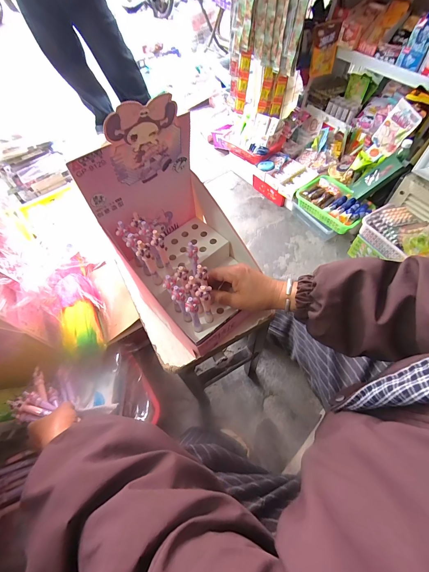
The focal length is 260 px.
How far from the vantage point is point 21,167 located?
4.455ft

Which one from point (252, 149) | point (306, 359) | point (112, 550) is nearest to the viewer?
point (112, 550)

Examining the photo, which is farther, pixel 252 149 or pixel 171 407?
pixel 252 149

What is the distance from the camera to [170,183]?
1.374 ft

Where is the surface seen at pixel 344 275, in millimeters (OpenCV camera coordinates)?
(168, -14, 339)

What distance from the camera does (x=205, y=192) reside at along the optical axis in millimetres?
446

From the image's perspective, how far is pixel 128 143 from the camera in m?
0.320

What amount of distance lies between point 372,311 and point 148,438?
0.307 meters

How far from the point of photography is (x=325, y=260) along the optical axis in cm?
104.8

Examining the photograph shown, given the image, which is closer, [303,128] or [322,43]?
[322,43]

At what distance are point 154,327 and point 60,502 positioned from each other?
0.283 m

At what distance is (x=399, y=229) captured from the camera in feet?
2.976

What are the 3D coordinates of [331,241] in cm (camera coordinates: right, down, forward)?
(48.5, -18.4, 108.5)

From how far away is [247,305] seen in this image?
40.6 cm

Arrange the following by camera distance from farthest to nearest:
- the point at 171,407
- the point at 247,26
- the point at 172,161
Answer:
the point at 247,26 → the point at 171,407 → the point at 172,161

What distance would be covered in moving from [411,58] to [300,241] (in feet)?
2.312

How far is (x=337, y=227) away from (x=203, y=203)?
2.469ft

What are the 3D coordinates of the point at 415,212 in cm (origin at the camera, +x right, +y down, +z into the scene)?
(71.2, -26.0, 92.7)

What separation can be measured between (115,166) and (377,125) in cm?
119.1

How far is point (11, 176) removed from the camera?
1358 mm

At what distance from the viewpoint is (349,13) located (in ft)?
2.997

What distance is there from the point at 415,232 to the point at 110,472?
3.477 feet

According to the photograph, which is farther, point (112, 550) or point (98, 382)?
point (98, 382)
